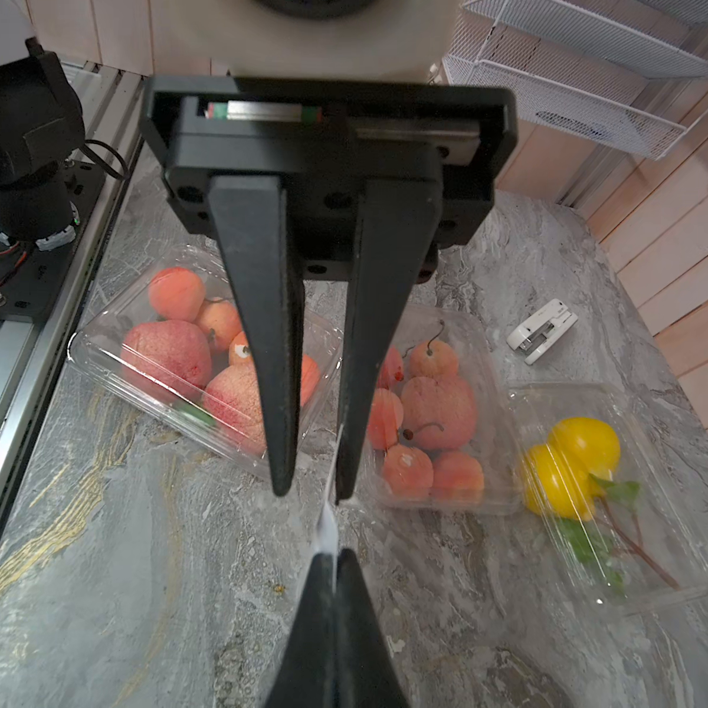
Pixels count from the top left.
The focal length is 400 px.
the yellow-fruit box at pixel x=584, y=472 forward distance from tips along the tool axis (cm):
20
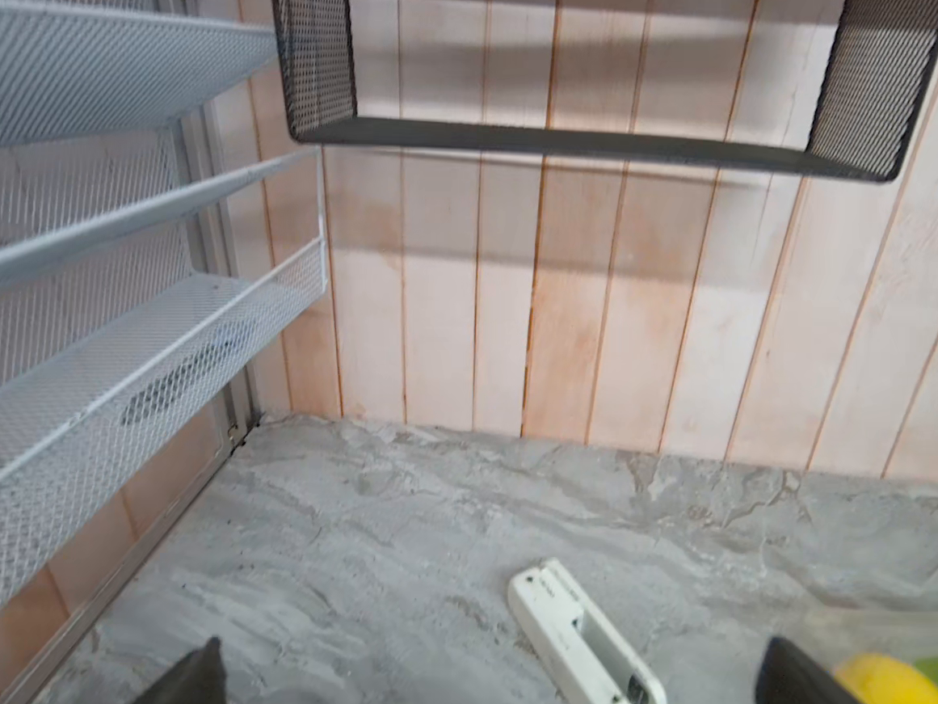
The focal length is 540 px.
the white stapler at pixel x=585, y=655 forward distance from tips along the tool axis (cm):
14
